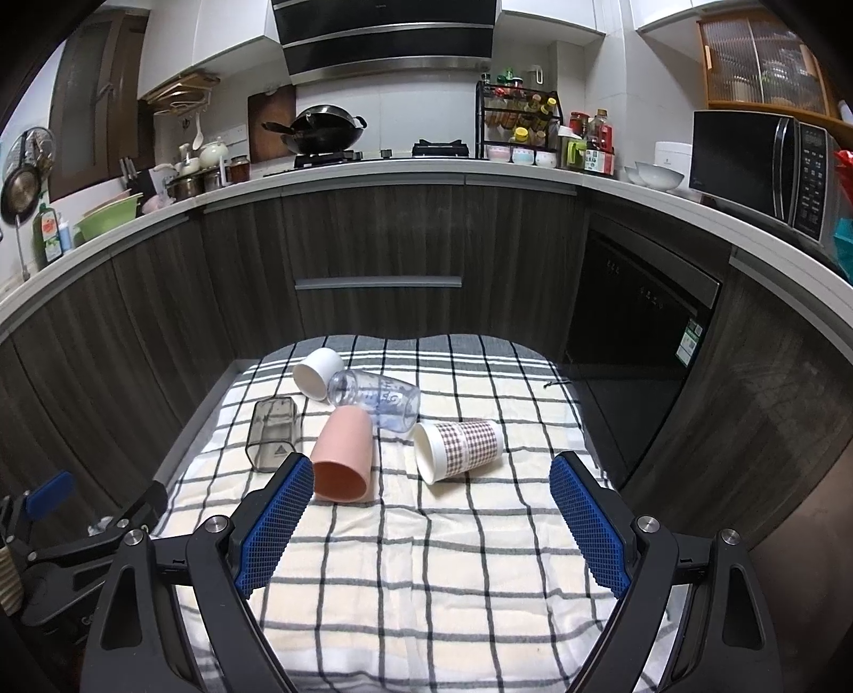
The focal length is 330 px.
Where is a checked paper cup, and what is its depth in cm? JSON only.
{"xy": [458, 448], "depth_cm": 35.4}
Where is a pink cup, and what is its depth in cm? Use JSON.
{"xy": [341, 458], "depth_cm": 32.3}
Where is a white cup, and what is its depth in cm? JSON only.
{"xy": [316, 373], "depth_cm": 46.5}
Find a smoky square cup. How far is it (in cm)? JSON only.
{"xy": [273, 435], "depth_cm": 42.4}
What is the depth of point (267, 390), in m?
0.518
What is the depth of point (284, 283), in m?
1.083
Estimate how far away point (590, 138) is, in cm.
79.9
